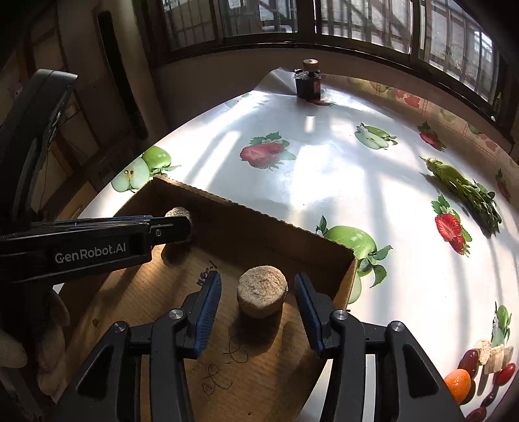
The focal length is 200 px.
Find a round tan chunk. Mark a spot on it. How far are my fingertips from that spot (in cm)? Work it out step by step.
Where the fingertips would meet: at (258, 279), depth: about 12.9 cm
Round tan chunk: at (262, 287), depth: about 11.5 cm
Ahead = object depth - fingertip depth = 11.5 - 12.9 = -1.4 cm
Right of the fingertips: about 0.2 cm
Down from the fingertips: about 0.2 cm
Total distance = sqrt(ahead^2 + right^2 + down^2) = sqrt((-1.4)^2 + 0.2^2 + 0.2^2) = 1.4 cm
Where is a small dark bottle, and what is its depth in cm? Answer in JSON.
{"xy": [307, 78], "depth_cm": 33.3}
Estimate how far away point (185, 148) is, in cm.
26.7
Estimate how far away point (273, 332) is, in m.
0.123
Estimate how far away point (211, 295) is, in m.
0.095
